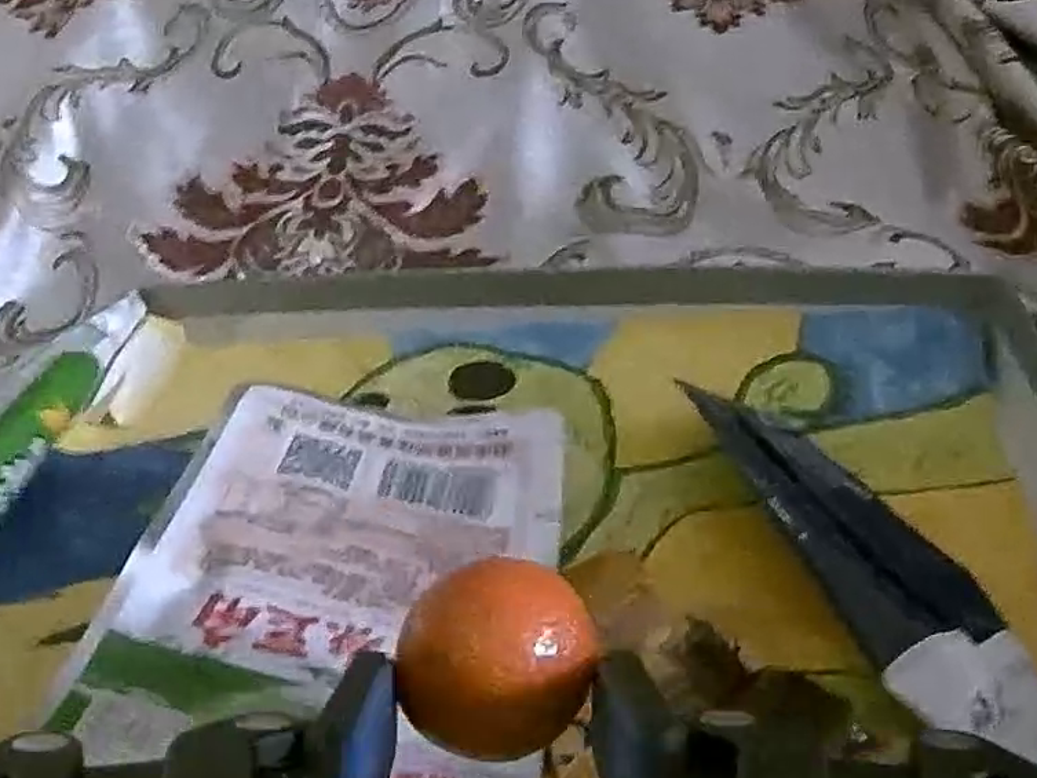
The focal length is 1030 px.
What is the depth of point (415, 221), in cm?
46.7
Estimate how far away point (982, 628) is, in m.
0.203
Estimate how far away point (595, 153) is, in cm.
48.3
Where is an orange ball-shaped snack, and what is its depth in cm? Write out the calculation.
Location: (497, 652)
Endpoints: (469, 757), (523, 560)
Apparent size = √((523 - 469)² + (757 - 560)²) = 204 px
Physical size ≈ 2.9 cm
Distance = focal length · physical size / apparent size = 1030 · 2.9 / 204 = 14.6 cm
